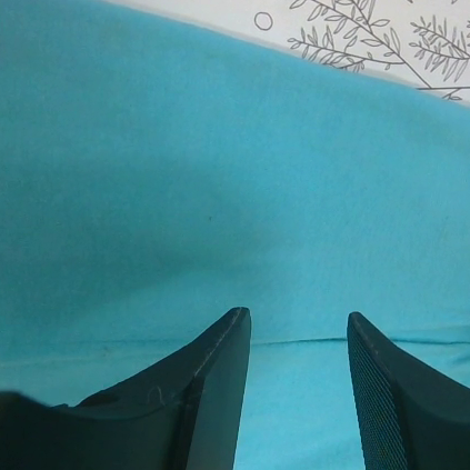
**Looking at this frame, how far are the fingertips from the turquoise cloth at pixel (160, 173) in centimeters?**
6.9

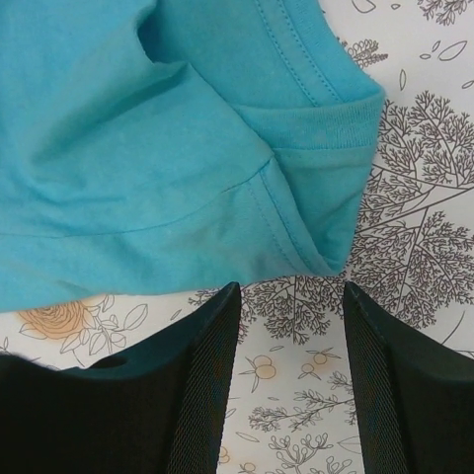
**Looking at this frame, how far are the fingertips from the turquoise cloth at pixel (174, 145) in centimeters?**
8.0

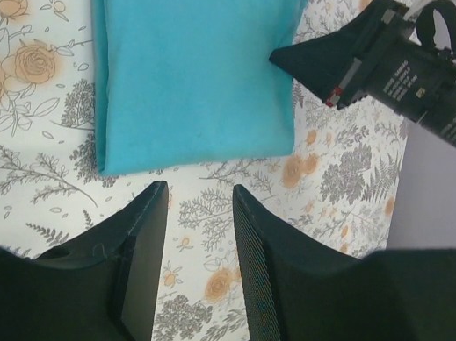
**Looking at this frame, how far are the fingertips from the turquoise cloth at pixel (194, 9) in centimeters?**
19.6

